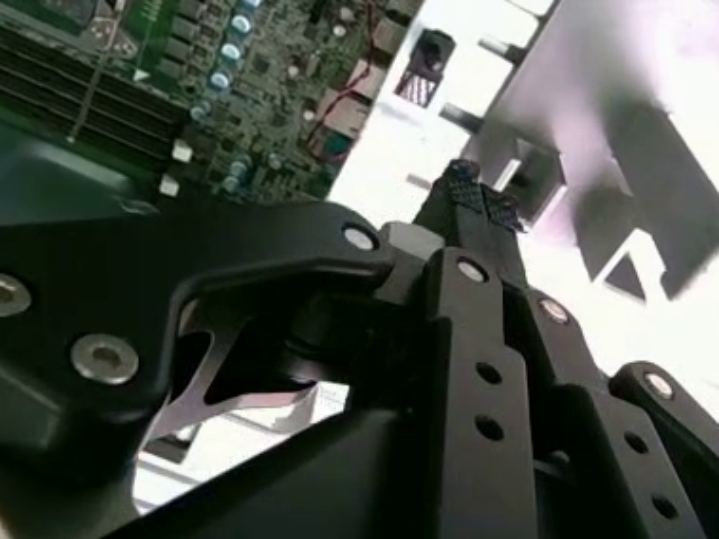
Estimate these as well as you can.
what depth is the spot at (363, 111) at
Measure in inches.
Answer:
12.8 in
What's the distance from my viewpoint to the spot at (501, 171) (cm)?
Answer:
34.2 cm
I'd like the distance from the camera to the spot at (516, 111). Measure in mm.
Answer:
364 mm
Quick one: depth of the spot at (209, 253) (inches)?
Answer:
3.8 in
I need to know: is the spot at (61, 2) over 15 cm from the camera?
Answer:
Yep
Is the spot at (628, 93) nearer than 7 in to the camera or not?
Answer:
Nope
